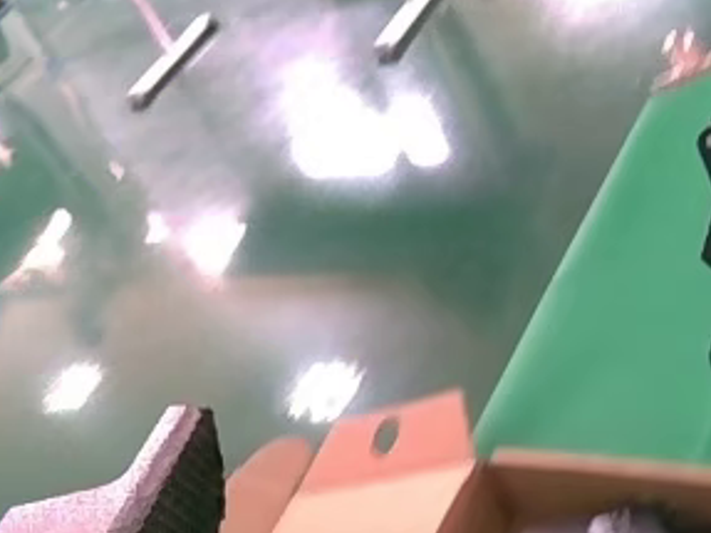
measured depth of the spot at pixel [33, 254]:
9.3 feet
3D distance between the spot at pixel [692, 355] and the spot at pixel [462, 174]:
5.5 feet
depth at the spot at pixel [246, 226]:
8.2 feet
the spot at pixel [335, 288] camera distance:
7.0 feet
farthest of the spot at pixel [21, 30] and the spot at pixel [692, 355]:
the spot at pixel [21, 30]
